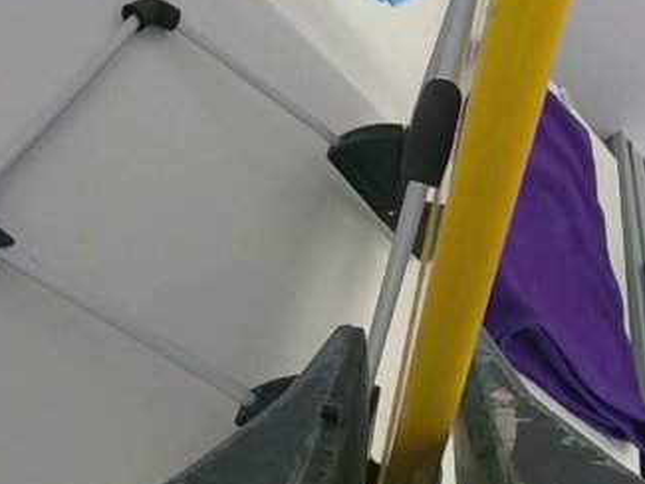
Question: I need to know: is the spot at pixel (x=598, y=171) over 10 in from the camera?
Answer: Yes

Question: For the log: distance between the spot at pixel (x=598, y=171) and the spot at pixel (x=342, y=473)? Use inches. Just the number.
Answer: 25.6

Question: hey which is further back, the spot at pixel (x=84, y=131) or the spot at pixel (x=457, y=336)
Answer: spot at pixel (x=84, y=131)

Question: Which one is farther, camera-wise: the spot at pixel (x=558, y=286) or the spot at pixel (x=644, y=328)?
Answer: spot at pixel (x=644, y=328)

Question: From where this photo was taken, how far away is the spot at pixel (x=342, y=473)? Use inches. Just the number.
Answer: 3.8

